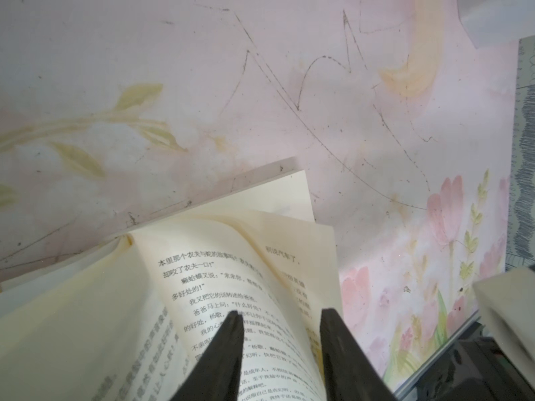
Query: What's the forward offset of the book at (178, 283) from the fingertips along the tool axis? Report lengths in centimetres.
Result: ~4.4 centimeters
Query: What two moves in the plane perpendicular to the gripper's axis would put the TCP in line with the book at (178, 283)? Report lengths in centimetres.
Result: left by 6.8 centimeters and down by 2.4 centimeters
